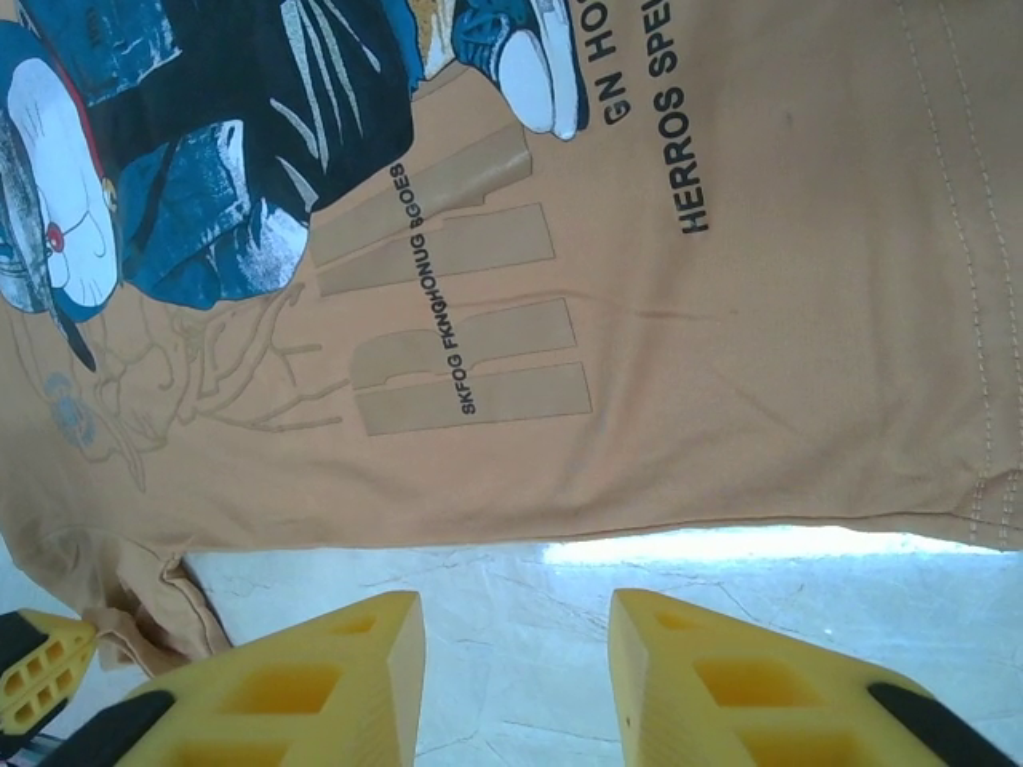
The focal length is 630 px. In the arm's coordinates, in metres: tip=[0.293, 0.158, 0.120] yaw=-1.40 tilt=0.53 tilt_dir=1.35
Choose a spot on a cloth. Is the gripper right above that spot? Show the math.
Cloth: at (726, 307)
Going straight down, the gripper lands at: (687, 416)
Gap right in the image ≈ 0.009 m
Gap up in the image ≈ 0.033 m
Image right, in the arm's axes = (cos(yaw), sin(yaw)) = (cos(-1.40), sin(-1.40)) = (0.170, -0.985)
Image up, in the arm's axes = (-sin(yaw), cos(yaw)) = (0.985, 0.170)
Move = gap right × image right + gap up × image up = 0.009 × (0.170, -0.985) + 0.033 × (0.985, 0.170) = (0.034, -0.003) m
Target = tip + move = (0.293, 0.158) + (0.034, -0.003) = (0.327, 0.155) m
Distance to move = √(0.034² + (-0.003)²) = 0.034 m
Lined up (within 0.02 m)? 0.034 ≥ 0.02, so no
